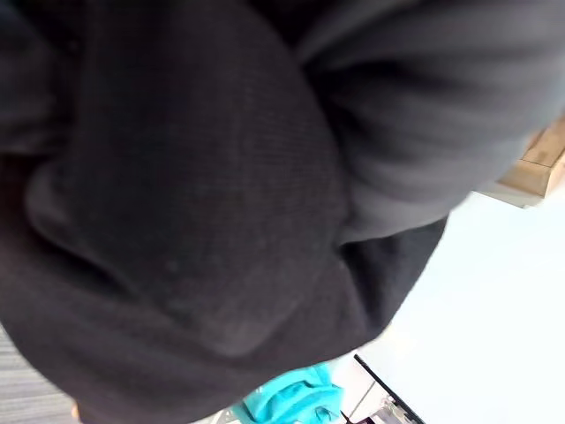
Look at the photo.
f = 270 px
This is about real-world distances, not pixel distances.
distance point column 270, row 44 to point column 200, row 404: 88 millimeters
point column 200, row 404 depth: 72 millimeters
distance point column 334, row 174 to point column 332, row 321: 43 millimeters
